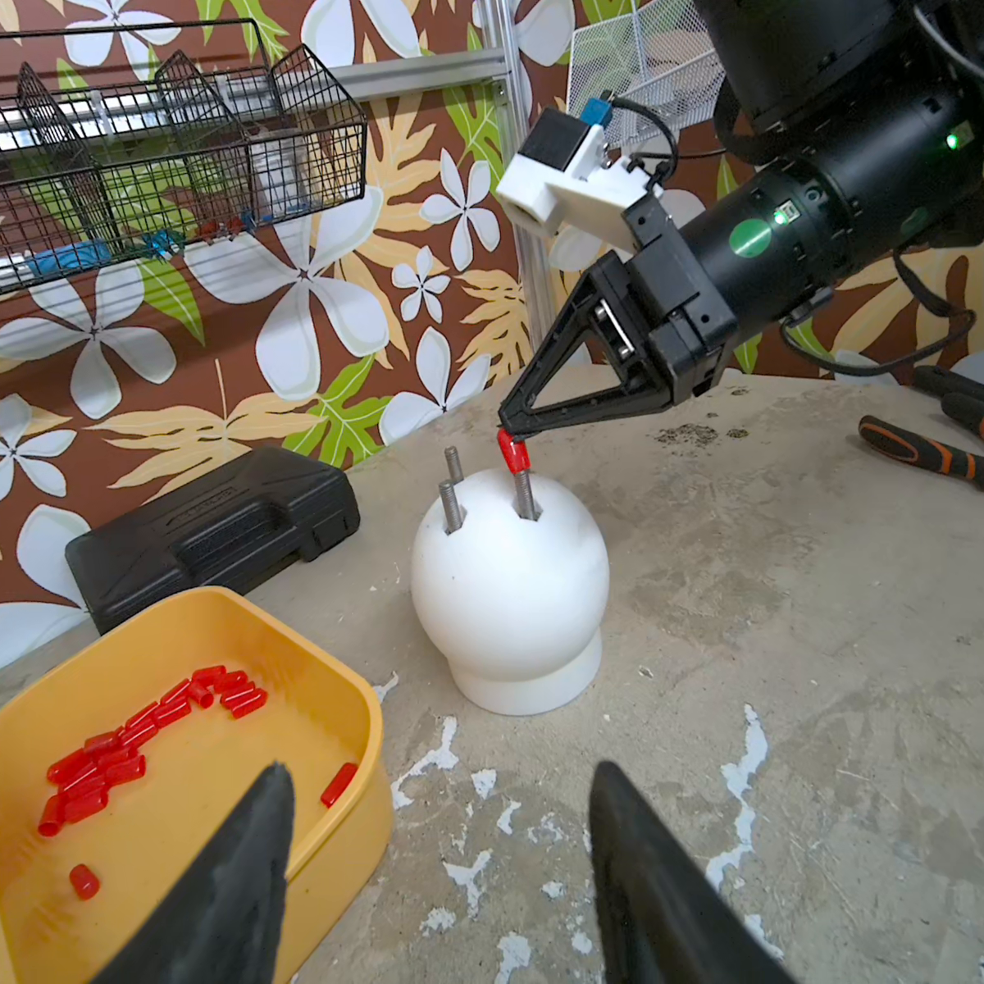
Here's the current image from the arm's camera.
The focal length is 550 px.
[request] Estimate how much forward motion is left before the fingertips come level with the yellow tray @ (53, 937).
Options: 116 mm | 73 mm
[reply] 73 mm
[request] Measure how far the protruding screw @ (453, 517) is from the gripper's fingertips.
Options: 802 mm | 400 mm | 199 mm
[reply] 199 mm
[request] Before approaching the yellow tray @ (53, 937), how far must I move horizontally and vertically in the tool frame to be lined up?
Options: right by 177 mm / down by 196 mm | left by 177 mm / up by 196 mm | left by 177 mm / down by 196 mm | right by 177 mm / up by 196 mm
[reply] left by 177 mm / down by 196 mm
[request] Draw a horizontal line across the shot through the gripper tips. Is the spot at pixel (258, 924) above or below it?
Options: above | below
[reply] below
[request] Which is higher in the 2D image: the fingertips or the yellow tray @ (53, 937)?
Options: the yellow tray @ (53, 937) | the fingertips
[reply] the fingertips
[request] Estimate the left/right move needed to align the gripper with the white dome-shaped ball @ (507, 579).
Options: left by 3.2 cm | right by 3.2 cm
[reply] right by 3.2 cm
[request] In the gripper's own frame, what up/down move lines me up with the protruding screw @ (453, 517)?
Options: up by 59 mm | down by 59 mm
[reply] down by 59 mm
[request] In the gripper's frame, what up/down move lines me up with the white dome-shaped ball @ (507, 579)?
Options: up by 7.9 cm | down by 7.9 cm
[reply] down by 7.9 cm
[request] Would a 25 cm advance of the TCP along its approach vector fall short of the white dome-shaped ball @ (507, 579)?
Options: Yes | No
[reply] No
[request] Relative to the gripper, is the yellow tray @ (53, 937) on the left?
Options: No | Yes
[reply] Yes
